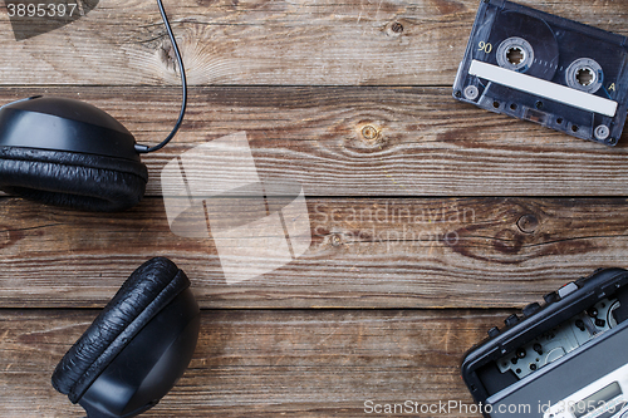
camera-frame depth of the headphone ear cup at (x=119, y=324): 26 cm
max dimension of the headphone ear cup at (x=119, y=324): 9 cm
